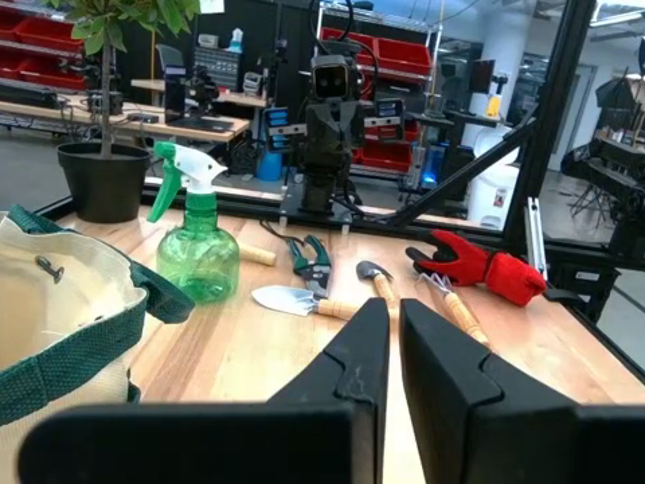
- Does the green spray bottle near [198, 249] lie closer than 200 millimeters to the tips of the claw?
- No.
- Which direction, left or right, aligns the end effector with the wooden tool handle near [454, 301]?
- Right.
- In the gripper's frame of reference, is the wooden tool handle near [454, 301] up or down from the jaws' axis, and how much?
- Down 19 centimeters.
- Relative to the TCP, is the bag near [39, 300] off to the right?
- No.
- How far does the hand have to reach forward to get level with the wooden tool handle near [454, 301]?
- 37 centimeters.
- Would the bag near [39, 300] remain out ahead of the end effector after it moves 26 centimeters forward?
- No.
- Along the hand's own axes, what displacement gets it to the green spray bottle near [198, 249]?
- Left 18 centimeters, down 10 centimeters, forward 33 centimeters.
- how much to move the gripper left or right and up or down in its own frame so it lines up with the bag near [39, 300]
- Left 20 centimeters, down 6 centimeters.
